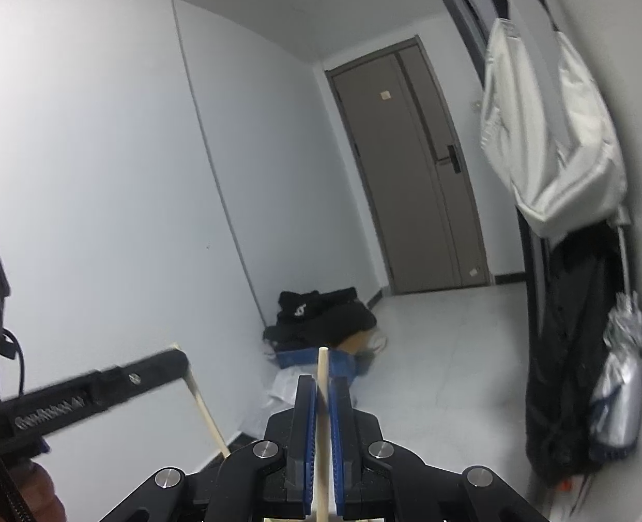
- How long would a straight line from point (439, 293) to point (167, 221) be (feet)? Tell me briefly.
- Roughly 6.7 feet in a straight line.
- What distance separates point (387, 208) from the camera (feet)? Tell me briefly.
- Depth: 8.4 feet.
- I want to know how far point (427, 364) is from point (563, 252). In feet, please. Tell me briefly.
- About 4.2 feet.
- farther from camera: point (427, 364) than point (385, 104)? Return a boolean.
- False
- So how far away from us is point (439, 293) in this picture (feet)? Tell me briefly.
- Its depth is about 8.0 feet.
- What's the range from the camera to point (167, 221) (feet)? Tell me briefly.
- 3.8 feet or so.
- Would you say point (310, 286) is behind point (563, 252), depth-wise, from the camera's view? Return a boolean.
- True
